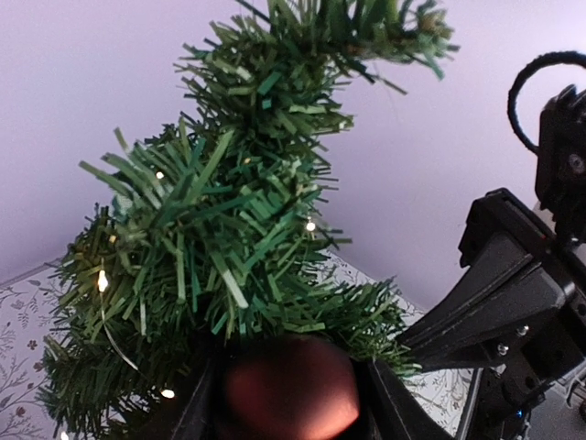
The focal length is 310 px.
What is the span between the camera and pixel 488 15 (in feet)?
1.341

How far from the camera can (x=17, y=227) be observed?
1.273ft

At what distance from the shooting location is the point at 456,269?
0.604m

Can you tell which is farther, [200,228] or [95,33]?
[95,33]

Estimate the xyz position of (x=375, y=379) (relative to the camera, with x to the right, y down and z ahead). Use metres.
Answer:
(0.023, 0.043, 0.073)

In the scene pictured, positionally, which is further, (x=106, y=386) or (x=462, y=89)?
(x=462, y=89)

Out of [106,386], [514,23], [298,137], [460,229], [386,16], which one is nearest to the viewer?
[386,16]

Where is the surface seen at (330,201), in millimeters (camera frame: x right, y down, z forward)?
(97, -35, 740)

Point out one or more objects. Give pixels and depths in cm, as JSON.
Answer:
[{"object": "dark red ball ornament", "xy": [291, 390], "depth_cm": 6.7}]

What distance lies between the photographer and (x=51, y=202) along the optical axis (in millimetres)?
430

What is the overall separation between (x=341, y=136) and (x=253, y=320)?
631 mm

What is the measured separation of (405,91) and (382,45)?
1.865 feet

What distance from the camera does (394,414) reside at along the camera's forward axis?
61 millimetres

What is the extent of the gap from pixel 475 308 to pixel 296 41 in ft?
0.390

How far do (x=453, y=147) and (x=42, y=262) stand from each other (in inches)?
31.92

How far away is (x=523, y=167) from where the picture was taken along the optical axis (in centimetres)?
46.6

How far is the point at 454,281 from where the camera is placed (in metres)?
0.614

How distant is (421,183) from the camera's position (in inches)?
23.55
